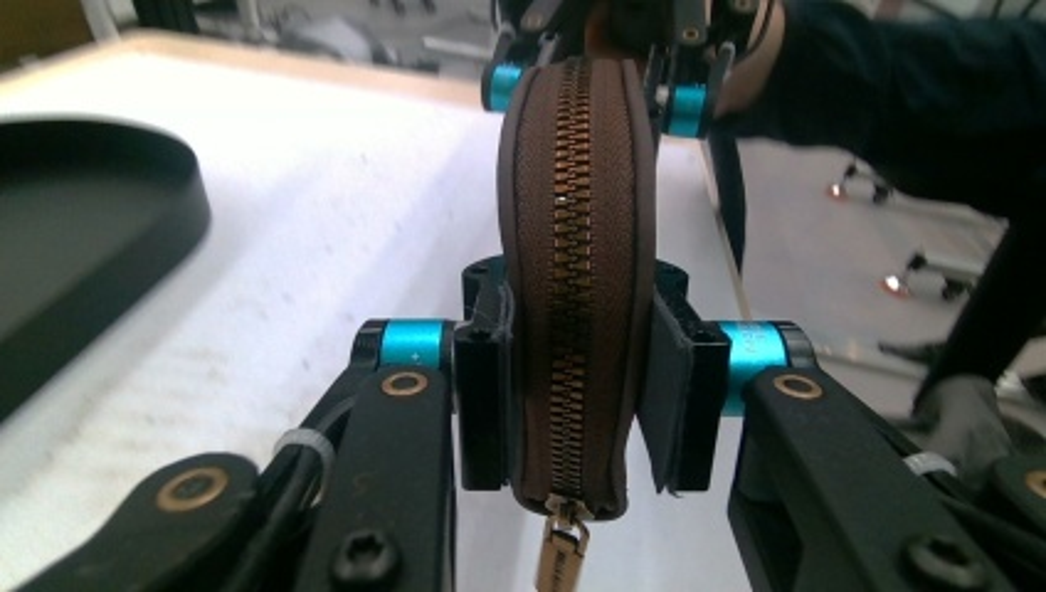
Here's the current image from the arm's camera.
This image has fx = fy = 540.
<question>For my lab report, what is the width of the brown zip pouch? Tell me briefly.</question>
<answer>Roughly 2.3cm.</answer>
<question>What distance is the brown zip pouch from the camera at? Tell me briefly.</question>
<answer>Depth: 8.7cm.</answer>
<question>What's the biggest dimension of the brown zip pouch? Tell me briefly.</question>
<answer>I'd say 8.3cm.</answer>
